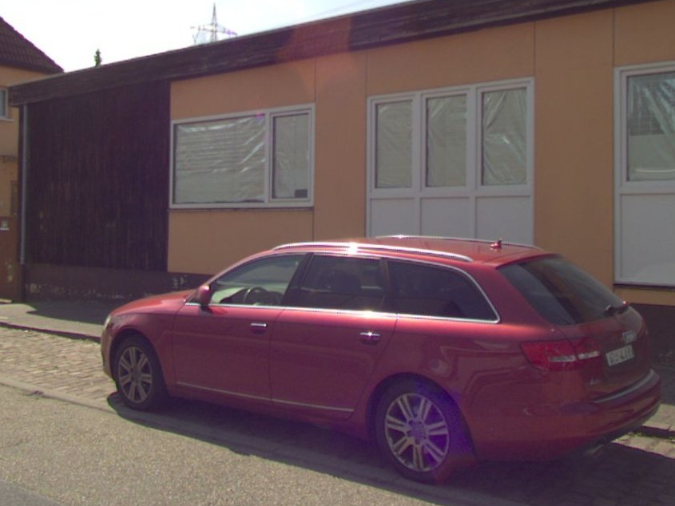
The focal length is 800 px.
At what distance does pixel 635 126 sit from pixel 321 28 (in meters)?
4.17

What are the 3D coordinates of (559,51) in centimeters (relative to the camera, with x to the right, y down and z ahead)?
(237, -211, 860)

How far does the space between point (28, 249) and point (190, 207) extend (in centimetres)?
451

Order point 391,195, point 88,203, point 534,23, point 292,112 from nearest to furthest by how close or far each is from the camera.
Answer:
1. point 534,23
2. point 391,195
3. point 292,112
4. point 88,203

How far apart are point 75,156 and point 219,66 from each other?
12.3ft

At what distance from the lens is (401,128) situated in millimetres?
9873

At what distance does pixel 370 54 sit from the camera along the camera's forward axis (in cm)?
1005

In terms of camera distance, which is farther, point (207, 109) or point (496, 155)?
point (207, 109)

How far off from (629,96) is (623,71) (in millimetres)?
274

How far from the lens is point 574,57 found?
850 cm

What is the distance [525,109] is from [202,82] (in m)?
5.15

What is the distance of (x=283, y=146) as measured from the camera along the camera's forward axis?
10968mm

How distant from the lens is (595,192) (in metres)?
8.42

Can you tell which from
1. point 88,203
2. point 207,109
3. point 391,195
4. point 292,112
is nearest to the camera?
point 391,195

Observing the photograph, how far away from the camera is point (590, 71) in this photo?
27.5 feet

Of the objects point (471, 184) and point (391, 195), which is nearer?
point (471, 184)

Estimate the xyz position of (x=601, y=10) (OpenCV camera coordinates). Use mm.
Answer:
(2731, -2459, 8351)

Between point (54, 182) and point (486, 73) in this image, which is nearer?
point (486, 73)

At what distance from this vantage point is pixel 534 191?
348 inches

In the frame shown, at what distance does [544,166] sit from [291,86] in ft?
12.5

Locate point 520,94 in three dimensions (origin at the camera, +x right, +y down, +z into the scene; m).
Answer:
(2.03, -1.72, 8.94)

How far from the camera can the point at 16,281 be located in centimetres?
1516

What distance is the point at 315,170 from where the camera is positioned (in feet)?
34.8
